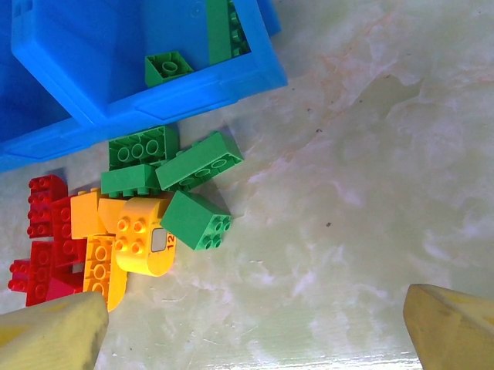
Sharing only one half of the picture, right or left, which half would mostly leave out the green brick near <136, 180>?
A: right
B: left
A
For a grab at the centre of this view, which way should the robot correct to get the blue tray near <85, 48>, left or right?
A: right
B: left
B
